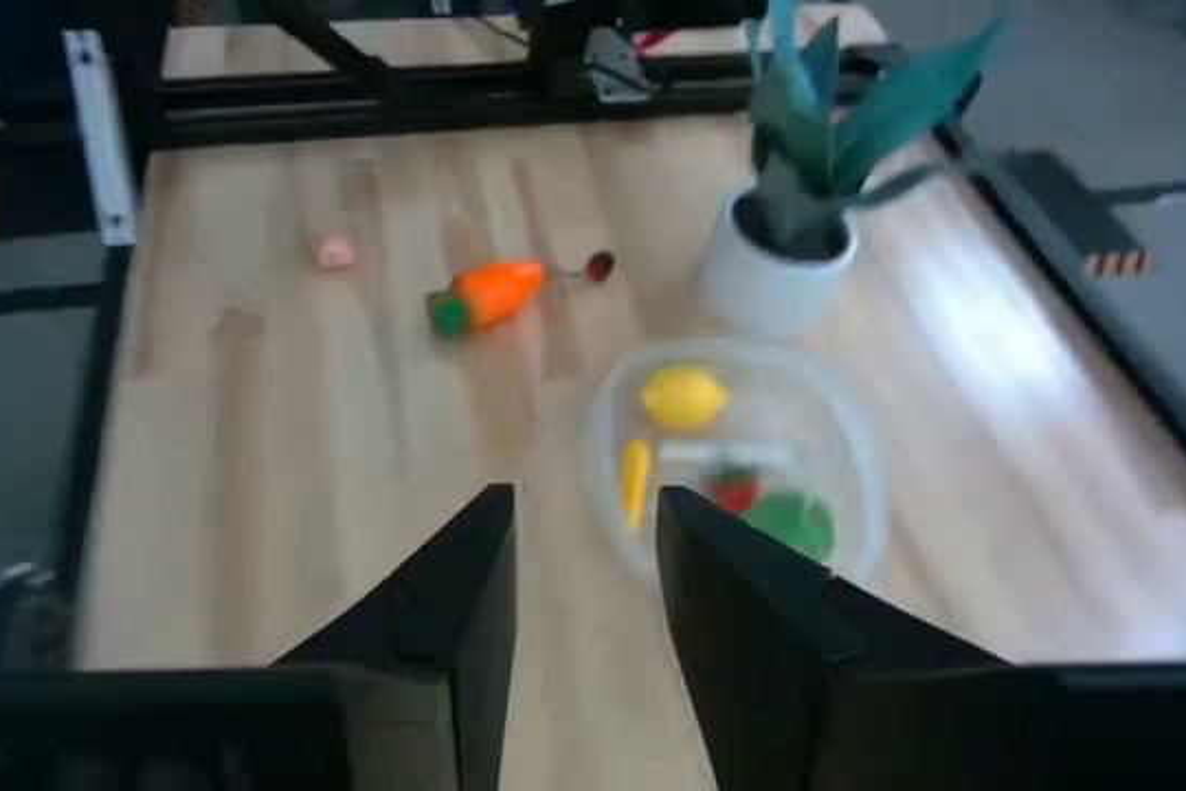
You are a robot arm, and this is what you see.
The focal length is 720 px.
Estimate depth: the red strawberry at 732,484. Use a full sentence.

From where the picture was taken, the red strawberry at 732,484 is about 46 centimetres away.

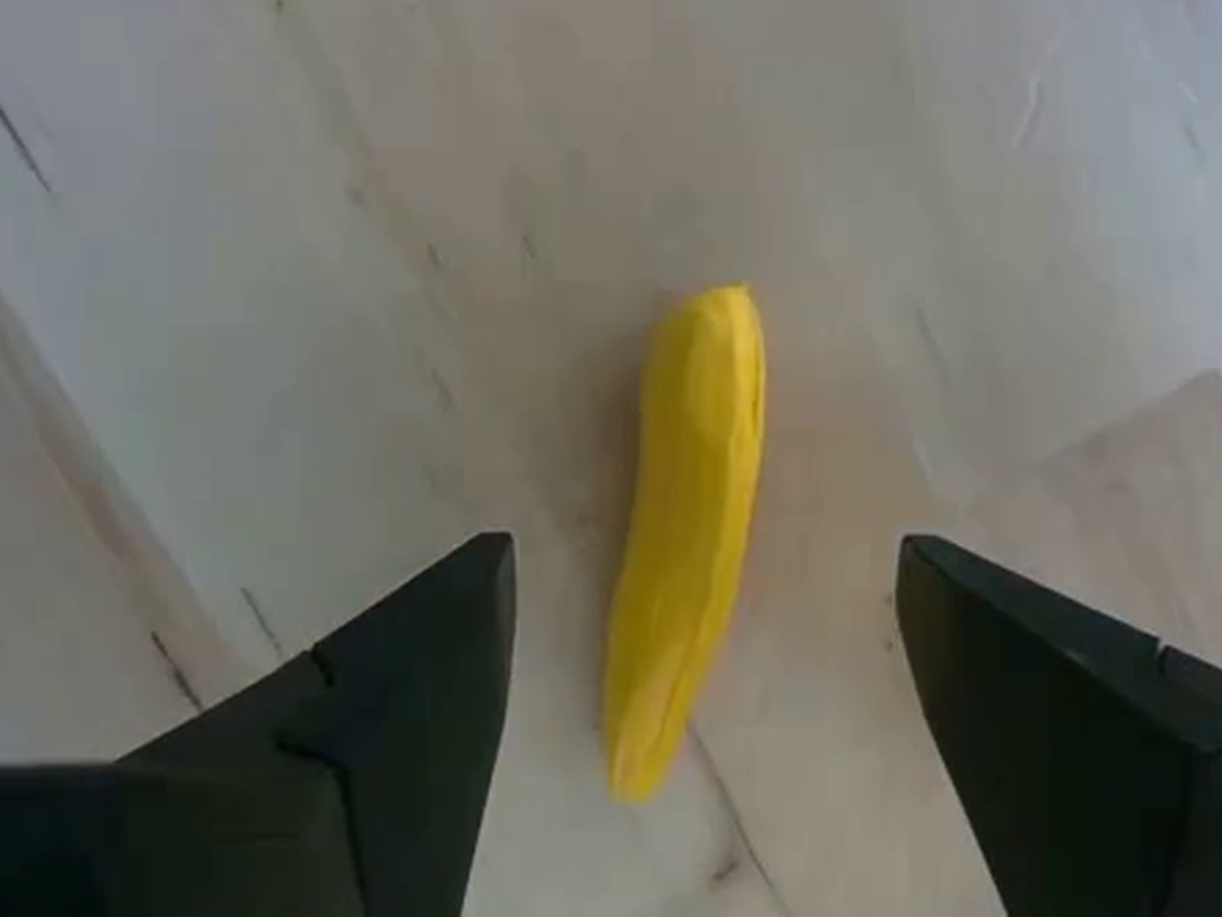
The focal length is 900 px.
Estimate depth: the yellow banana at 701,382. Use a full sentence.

From where the picture was taken, the yellow banana at 701,382 is about 10 centimetres away.

